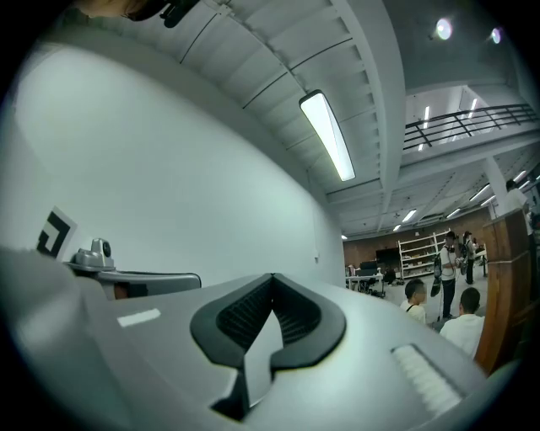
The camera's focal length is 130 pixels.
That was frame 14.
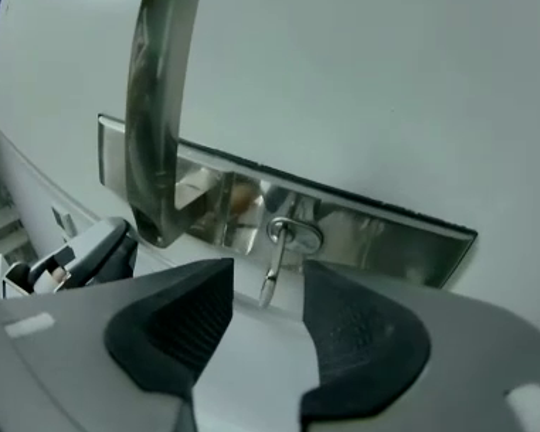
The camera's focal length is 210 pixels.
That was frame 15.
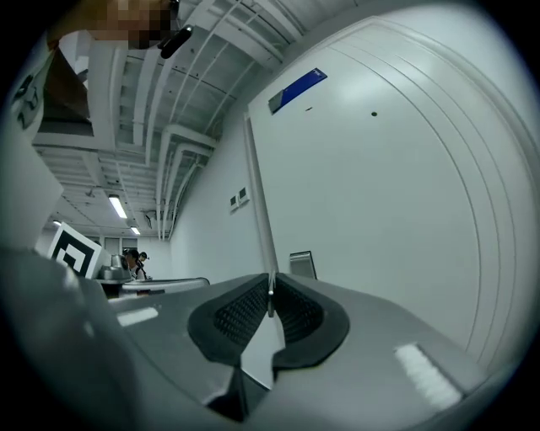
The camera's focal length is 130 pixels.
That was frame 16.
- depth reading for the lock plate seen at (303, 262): 1.1 ft
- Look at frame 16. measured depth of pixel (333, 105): 1.0 ft
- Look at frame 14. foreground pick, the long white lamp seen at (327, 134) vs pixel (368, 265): the long white lamp seen at (327, 134)
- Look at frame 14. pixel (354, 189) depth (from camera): 7.3 ft
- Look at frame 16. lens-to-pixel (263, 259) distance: 1.8 ft
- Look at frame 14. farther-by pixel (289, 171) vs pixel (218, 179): 2.4 ft
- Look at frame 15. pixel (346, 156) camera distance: 0.4 ft
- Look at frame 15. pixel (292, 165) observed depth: 0.4 ft
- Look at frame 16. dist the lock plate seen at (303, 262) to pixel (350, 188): 0.8 ft
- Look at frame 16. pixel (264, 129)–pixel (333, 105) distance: 1.0 ft
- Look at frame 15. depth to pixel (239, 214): 0.5 ft
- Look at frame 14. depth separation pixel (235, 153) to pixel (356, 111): 0.5 ft
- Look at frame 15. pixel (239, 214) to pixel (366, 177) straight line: 0.3 ft
